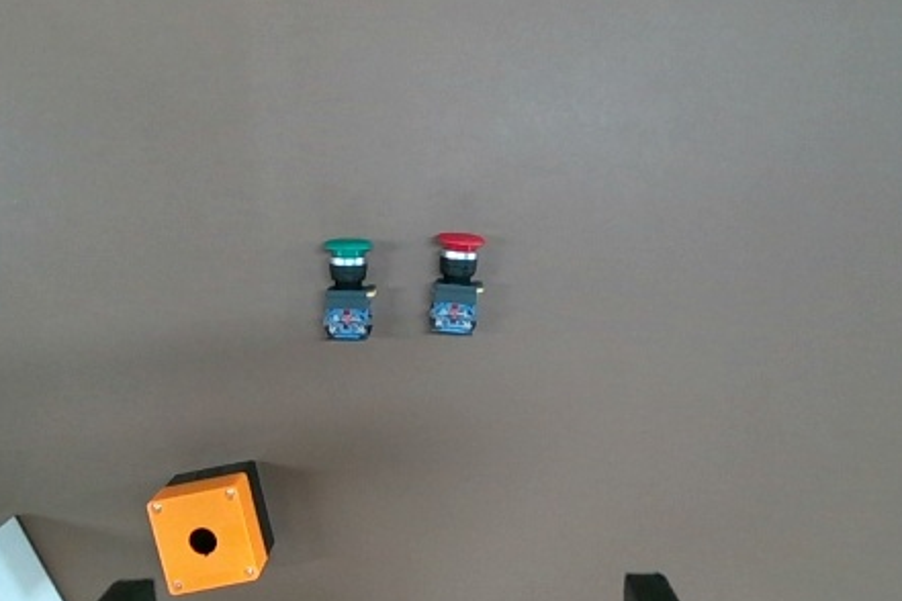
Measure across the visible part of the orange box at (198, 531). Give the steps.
Real span ≈ 8.5 cm
Endpoints: (156, 541), (266, 516)
Span in the image = √((266 - 156)² + (541 - 516)²) = 113 px
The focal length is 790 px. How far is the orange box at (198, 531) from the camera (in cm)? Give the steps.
Distance from the camera = focal length × real span / span in the image = 790 × 8.5 / 113 = 59.4 cm
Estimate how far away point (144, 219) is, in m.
0.643
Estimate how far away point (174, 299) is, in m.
0.651
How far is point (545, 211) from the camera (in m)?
0.643
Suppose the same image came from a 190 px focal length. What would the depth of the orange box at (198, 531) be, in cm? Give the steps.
Distance from the camera = focal length × real span / span in the image = 190 × 8.5 / 113 = 14.3 cm
